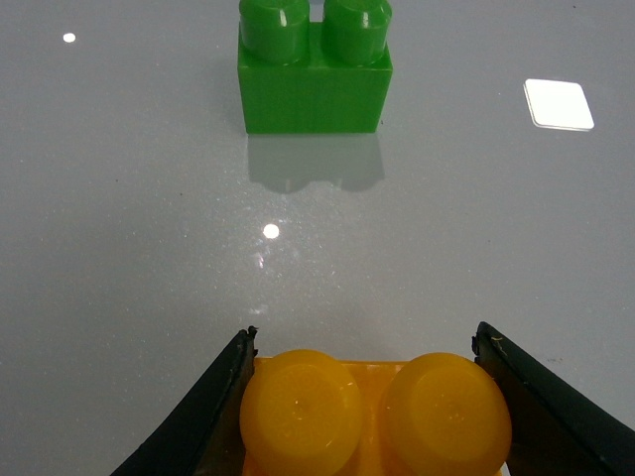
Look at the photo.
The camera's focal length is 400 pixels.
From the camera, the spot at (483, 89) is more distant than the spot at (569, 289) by 5.1 cm.
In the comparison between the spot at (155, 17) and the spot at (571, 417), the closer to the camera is the spot at (571, 417).
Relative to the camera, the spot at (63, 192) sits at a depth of 17.2 cm.
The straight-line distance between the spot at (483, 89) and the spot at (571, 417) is 19.7 cm.
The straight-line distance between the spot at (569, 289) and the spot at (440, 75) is 13.2 cm.
